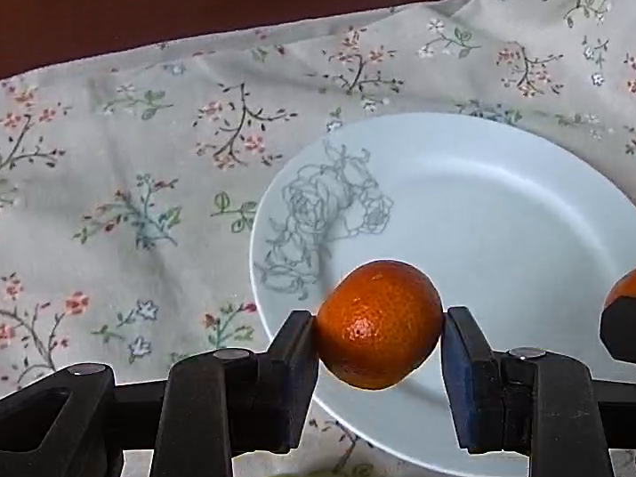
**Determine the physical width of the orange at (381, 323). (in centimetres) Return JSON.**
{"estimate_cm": 3.0}

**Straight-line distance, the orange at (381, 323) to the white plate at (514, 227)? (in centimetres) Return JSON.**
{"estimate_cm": 20.0}

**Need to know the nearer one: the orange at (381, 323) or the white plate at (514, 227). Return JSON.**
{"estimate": "orange"}

